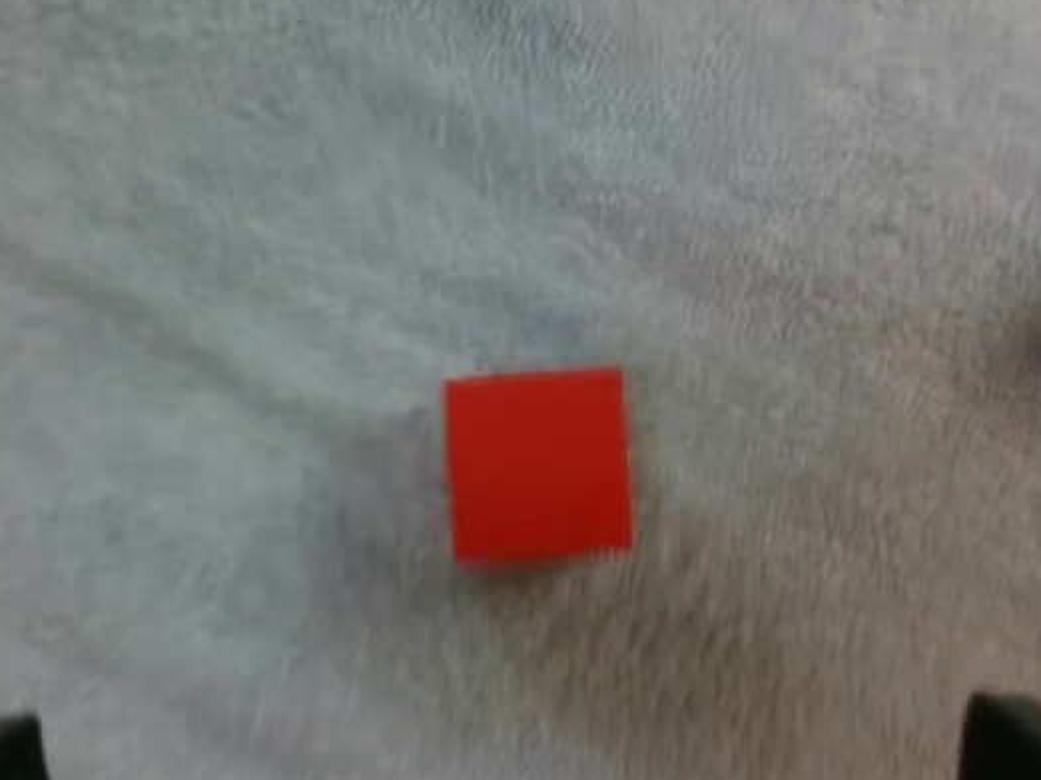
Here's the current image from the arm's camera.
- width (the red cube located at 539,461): 40 mm
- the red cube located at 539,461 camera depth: 267 mm
